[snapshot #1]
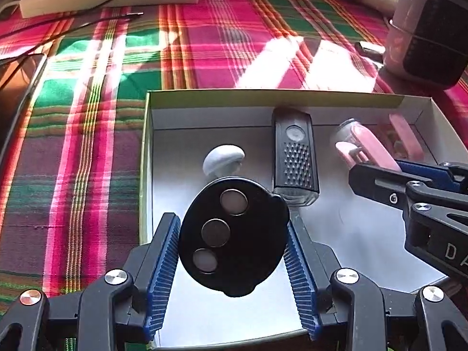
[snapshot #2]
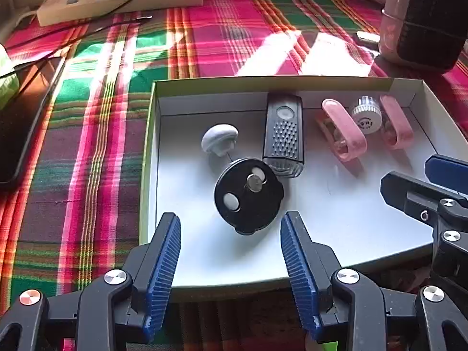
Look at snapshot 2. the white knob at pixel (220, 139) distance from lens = 7.4 inches
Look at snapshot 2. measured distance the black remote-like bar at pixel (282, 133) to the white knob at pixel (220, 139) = 1.6 inches
